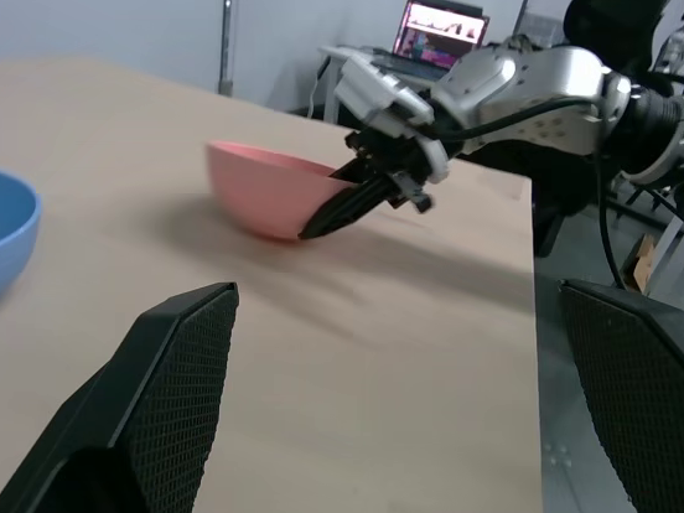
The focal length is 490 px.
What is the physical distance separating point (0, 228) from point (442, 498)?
323mm

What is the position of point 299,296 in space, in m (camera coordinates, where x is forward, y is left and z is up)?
(0.345, 0.030, -0.028)

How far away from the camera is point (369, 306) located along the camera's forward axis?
0.349 meters

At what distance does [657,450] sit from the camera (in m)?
0.069

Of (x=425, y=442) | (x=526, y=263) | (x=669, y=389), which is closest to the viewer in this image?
(x=669, y=389)

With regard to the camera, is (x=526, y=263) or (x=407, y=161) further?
(x=526, y=263)

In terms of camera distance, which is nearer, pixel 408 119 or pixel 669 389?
pixel 669 389

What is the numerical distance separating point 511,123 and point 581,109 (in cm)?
5.3

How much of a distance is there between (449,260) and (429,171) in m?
0.109

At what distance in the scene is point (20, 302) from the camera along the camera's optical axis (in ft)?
0.944

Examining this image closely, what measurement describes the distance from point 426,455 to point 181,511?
0.198 meters

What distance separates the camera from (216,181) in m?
0.385

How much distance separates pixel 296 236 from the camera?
15.50 inches

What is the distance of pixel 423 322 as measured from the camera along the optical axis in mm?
343

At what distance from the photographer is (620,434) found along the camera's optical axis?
0.253 ft

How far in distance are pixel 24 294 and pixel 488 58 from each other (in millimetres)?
353

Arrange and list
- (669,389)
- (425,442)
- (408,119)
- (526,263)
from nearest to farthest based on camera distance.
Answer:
(669,389) < (425,442) < (408,119) < (526,263)

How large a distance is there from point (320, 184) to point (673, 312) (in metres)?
0.302

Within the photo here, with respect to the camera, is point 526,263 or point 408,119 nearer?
point 408,119

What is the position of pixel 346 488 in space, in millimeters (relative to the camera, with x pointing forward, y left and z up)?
(221, -2, -106)

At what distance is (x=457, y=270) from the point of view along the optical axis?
0.419m

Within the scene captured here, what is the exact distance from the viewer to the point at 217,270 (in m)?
0.355

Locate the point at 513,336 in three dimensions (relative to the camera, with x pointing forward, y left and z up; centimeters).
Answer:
(35.0, -12.4, -5.8)
